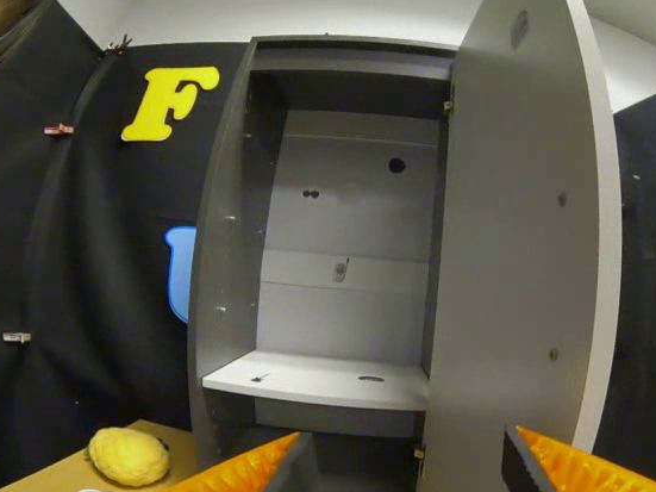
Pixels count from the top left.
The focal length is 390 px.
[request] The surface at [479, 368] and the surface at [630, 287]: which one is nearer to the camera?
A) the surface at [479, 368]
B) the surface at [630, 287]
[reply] A) the surface at [479, 368]
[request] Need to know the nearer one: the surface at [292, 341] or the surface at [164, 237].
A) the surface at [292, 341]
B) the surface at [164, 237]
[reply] A) the surface at [292, 341]
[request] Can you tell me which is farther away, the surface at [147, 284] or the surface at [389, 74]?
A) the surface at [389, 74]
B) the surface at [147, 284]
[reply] B) the surface at [147, 284]
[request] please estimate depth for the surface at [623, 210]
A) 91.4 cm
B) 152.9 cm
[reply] A) 91.4 cm
